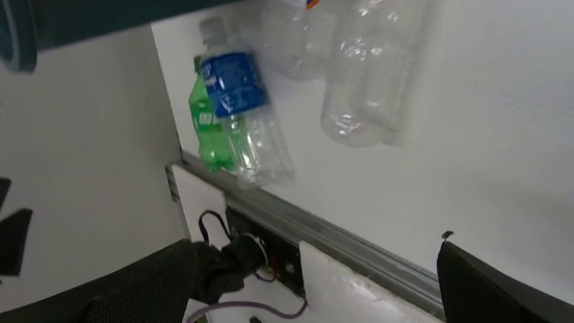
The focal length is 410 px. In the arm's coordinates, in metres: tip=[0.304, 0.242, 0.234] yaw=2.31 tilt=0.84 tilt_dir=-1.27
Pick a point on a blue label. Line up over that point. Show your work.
Blue label: at (234, 87)
Going straight down, the gripper lands at: (550, 104)
Offset right in the picture ≈ -0.327 m
Offset up in the picture ≈ -0.050 m, ignoring height (the point only appears above the landing spot because of the viewpoint)
Picture right, in the arm's axes = (cos(yaw), sin(yaw)) = (cos(2.31), sin(2.31)) = (-0.674, 0.739)
Picture up, in the arm's axes = (-sin(yaw), cos(yaw)) = (-0.739, -0.674)
Move = offset right · picture right + offset up · picture up = -0.327 · (-0.674, 0.739) + (-0.050) · (-0.739, -0.674) = (0.257, -0.208) m
Goal = tip + move = (0.304, 0.242) + (0.257, -0.208) = (0.561, 0.034) m
Distance to move = √(0.257² + (-0.208)²) = 0.331 m
Lined up before the move (within 0.02 m)? 0.331 ≥ 0.02, so no
